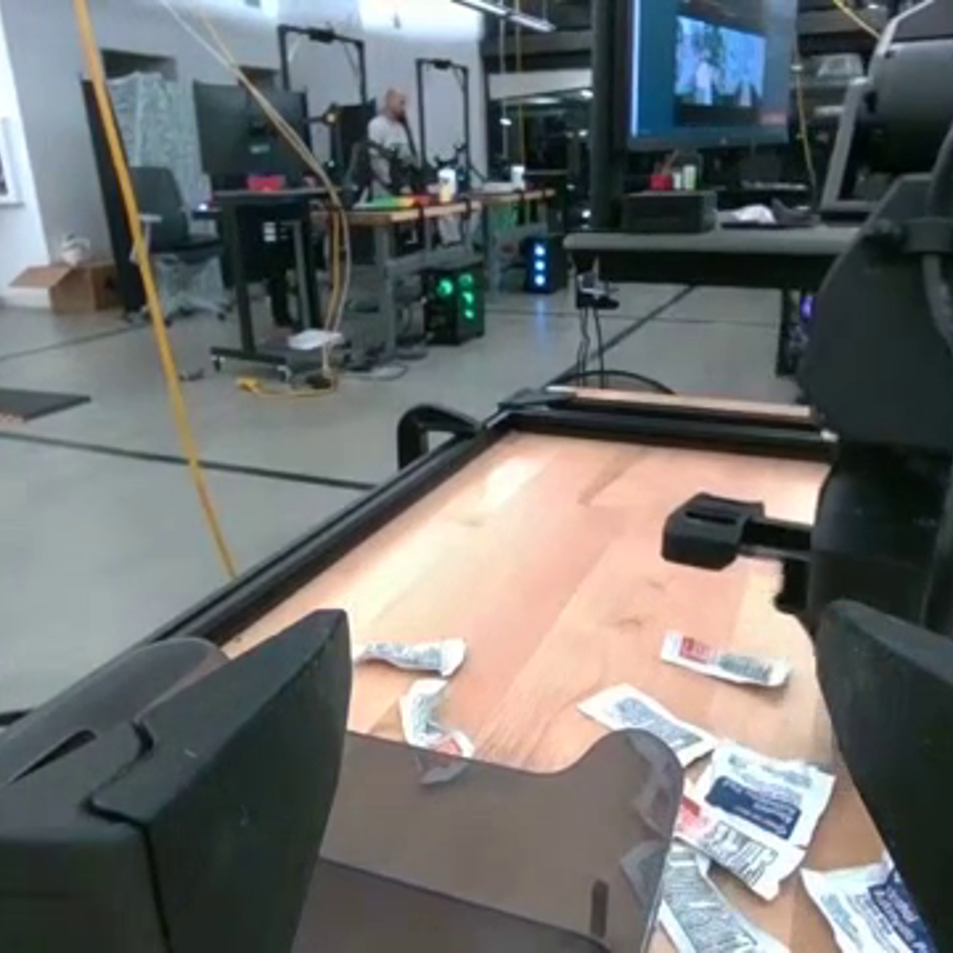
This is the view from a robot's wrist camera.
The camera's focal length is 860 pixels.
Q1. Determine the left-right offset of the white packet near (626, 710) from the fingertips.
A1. Right 1.9 in

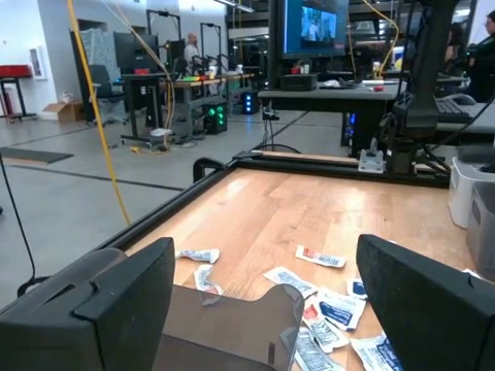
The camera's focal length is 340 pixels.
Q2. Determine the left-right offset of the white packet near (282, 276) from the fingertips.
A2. Right 1.9 in

